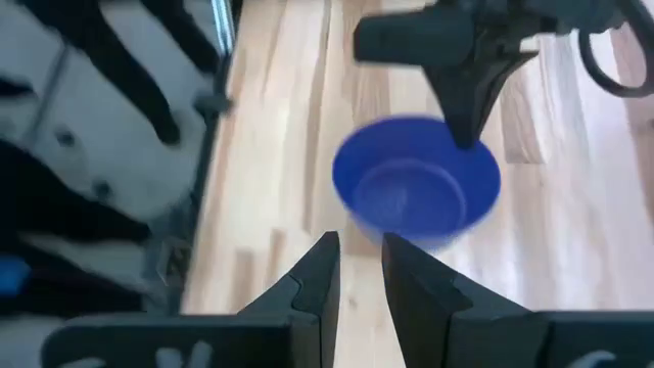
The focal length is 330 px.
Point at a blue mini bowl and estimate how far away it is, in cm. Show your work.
Position in the image: (416, 184)
Edge pixels: (379, 121), (455, 235)
Size in the image = √((455 - 379)² + (235 - 121)²) = 137 px
True size ≈ 10.8 cm
Depth = focal length · true size / size in the image = 330 · 10.8 / 137 = 26.0 cm
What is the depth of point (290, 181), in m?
0.410
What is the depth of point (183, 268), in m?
0.378
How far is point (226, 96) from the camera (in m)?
0.458
